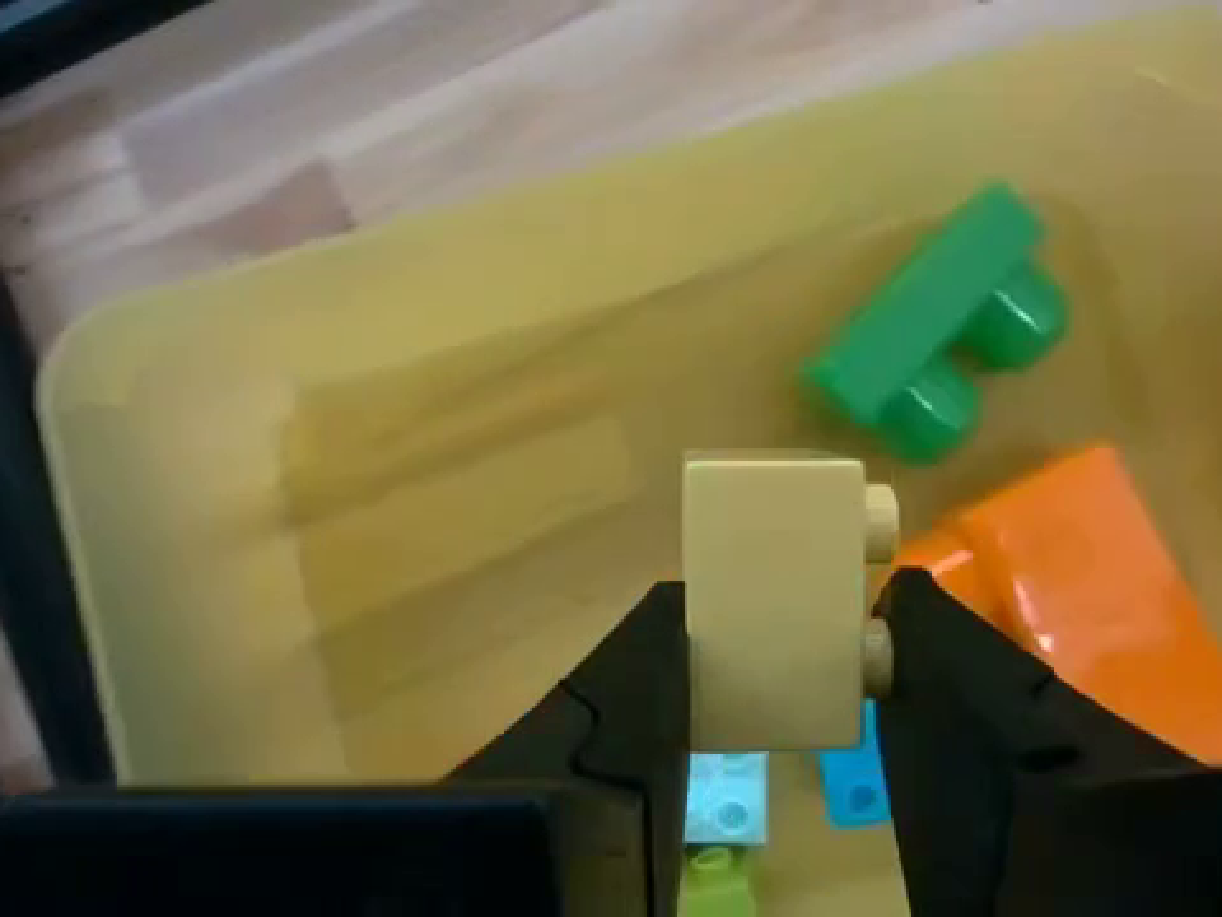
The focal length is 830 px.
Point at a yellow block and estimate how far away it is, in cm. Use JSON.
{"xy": [775, 599], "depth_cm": 8.8}
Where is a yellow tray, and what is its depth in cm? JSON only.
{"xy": [204, 434], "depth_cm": 23.5}
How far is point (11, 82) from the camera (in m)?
0.240
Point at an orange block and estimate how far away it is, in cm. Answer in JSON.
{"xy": [1095, 599], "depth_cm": 18.5}
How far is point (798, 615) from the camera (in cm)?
8.8
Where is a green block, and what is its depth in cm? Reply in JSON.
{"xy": [930, 345], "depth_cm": 19.0}
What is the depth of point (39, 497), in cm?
22.2
